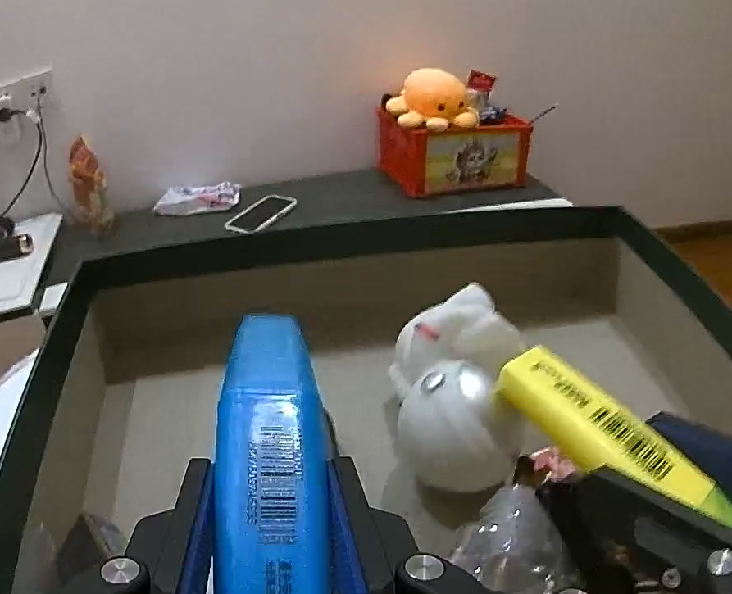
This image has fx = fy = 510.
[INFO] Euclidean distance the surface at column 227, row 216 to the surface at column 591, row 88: 1140 mm
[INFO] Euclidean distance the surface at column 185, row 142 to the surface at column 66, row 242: 351 mm
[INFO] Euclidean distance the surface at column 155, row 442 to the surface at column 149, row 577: 129 mm
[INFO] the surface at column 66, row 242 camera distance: 952 mm
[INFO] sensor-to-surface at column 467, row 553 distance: 134 mm
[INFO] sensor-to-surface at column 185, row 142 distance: 1056 mm
